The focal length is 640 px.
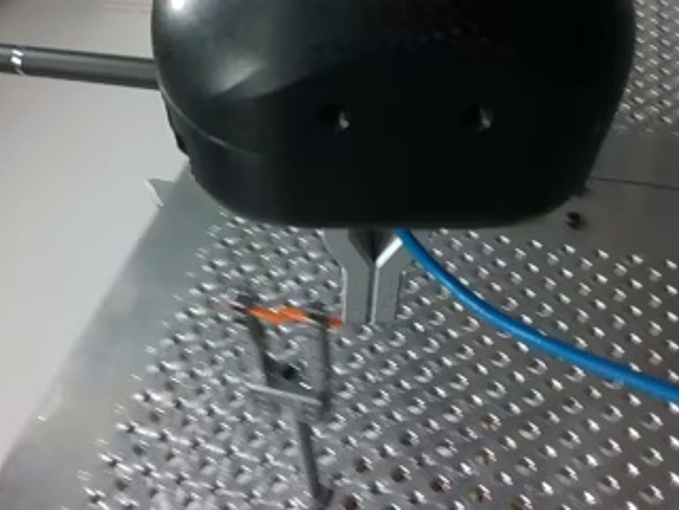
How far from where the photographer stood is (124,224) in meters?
1.44

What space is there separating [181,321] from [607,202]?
0.956 feet

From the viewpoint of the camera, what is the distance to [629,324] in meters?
0.38

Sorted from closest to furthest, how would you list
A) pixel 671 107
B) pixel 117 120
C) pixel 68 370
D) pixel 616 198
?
pixel 68 370
pixel 616 198
pixel 671 107
pixel 117 120

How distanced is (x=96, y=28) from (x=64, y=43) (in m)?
0.10

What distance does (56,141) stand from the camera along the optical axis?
1.62m

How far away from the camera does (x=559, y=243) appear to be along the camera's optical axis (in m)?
0.42

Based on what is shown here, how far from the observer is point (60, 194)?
1508 mm

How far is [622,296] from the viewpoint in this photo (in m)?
0.39

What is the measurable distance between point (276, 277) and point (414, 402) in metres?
0.12

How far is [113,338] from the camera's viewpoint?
1.295 ft

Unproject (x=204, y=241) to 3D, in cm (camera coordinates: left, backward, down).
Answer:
(9.3, -44.2, -0.9)

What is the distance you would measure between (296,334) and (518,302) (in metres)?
0.14

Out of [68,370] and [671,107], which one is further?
[671,107]

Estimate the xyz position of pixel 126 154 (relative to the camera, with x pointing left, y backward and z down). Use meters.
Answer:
(0.522, -1.577, -0.247)

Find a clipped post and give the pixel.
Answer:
[291,368]

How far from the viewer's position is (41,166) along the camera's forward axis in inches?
61.92

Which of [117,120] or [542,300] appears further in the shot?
[117,120]
